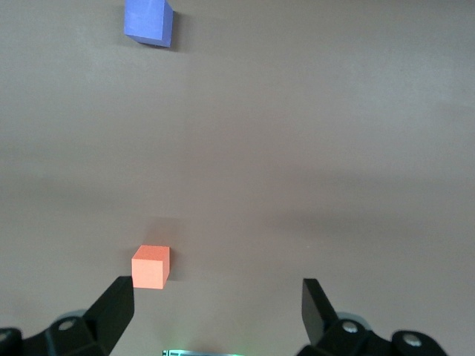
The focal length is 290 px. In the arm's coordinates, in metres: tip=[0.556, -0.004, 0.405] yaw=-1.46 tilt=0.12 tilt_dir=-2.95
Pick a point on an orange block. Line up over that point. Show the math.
Orange block: pixel (151, 259)
Going straight down, the gripper lands at: (229, 160)
Gap right in the image ≈ -0.155 m
Gap up in the image ≈ -0.182 m
Image right, in the arm's axes = (cos(yaw), sin(yaw)) = (cos(-1.46), sin(-1.46)) = (0.111, -0.994)
Image up, in the arm's axes = (-sin(yaw), cos(yaw)) = (0.994, 0.111)
Move = gap right × image right + gap up × image up = -0.155 × (0.111, -0.994) + (-0.182) × (0.994, 0.111) = (-0.198, 0.134) m
Goal = tip + move = (0.556, -0.004) + (-0.198, 0.134) = (0.358, 0.130) m
Length of the move = √((-0.198)² + 0.134²) = 0.239 m
Lined up before moving (within 0.02 m)? 0.239 ≥ 0.02, so no
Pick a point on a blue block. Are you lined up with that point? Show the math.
Blue block: pixel (149, 18)
Going straight down, the gripper lands at: (229, 160)
Gap right in the image ≈ -0.118 m
Gap up in the image ≈ 0.238 m
Image right, in the arm's axes = (cos(yaw), sin(yaw)) = (cos(-1.46), sin(-1.46)) = (0.111, -0.994)
Image up, in the arm's axes = (-sin(yaw), cos(yaw)) = (0.994, 0.111)
Move = gap right × image right + gap up × image up = -0.118 × (0.111, -0.994) + 0.238 × (0.994, 0.111) = (0.223, 0.144) m
Goal = tip + move = (0.556, -0.004) + (0.223, 0.144) = (0.779, 0.140) m
Length of the move = √(0.223² + 0.144²) = 0.265 m
Lined up (within 0.02 m)? 0.265 ≥ 0.02, so no
